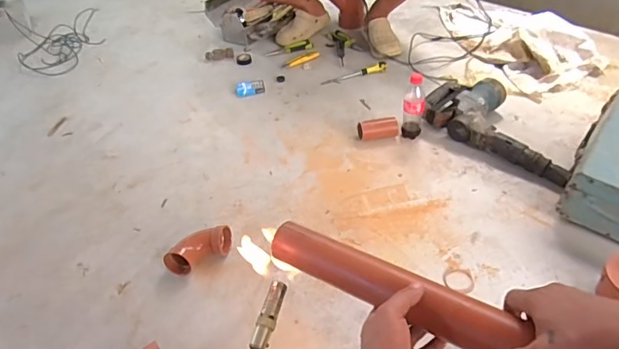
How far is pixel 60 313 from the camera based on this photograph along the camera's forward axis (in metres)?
0.868

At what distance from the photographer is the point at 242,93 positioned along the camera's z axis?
1.434 meters

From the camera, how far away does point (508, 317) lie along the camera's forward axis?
48.7 cm

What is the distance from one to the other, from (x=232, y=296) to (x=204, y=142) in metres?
0.523

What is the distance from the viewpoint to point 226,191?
1.104 meters

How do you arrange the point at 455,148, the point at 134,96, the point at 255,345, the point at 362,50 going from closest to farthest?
the point at 255,345, the point at 455,148, the point at 134,96, the point at 362,50

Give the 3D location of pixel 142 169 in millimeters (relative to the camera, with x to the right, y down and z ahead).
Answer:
(-448, -15, 1188)

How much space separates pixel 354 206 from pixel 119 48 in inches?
47.04

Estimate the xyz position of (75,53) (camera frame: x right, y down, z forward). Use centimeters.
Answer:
(-89.0, -46.0, 165.4)

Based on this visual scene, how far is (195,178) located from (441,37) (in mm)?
1068

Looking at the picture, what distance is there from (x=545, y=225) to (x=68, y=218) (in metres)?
1.077

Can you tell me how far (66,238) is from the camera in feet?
3.299

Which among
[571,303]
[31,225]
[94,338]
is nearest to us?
[571,303]

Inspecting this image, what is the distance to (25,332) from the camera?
0.838 metres

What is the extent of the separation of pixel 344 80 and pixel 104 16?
3.923ft

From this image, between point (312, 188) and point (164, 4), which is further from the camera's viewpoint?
point (164, 4)

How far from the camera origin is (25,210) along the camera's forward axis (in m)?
1.072

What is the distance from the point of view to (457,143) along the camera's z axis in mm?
1207

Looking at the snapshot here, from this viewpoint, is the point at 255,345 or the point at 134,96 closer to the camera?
the point at 255,345

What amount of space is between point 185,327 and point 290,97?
794mm

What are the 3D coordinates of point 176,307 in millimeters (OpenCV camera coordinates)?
(-259, 256, 868)

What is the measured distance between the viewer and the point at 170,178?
3.768 feet

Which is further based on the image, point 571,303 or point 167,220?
point 167,220
